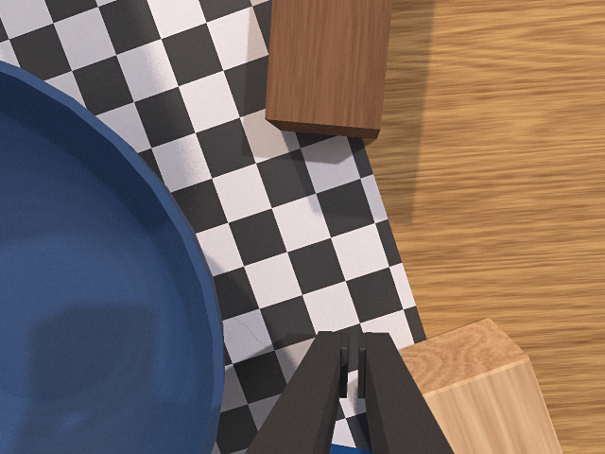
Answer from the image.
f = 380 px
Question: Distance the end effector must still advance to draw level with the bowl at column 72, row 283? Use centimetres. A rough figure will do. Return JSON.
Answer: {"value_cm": 2}

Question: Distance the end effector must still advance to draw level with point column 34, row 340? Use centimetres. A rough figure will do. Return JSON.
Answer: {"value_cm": 2}

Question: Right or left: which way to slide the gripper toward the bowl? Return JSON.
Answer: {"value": "left"}

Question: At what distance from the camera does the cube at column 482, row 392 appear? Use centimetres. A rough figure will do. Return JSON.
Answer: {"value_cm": 12}

